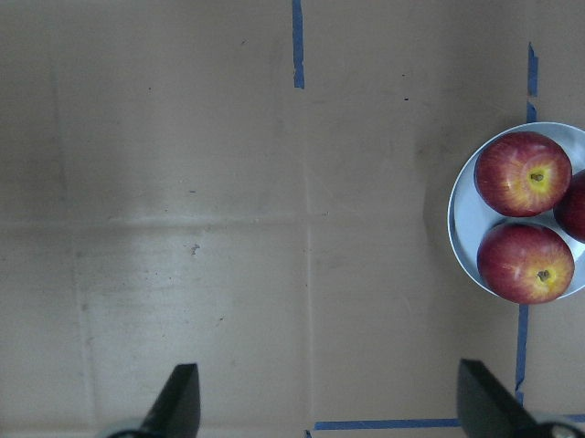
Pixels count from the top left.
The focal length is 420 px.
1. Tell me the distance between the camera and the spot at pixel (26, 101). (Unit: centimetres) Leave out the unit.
43.2
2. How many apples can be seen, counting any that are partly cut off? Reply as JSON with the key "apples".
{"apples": 3}
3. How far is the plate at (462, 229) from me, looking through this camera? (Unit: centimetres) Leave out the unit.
43.9
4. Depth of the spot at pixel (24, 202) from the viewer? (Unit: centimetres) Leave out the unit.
44.6
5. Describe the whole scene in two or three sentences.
A view from above shows a mostly empty brownish-grey surface with strips of blue tape on it. At the right edge, a pale round dish holds red apples and is partly cut off by the frame. Dark, blurry gripper parts show at the bottom of the photo.
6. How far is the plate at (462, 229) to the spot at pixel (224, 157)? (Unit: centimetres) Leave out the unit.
25.7
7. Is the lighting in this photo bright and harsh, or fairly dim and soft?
Fairly dim and soft
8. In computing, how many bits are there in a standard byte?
Eight bits
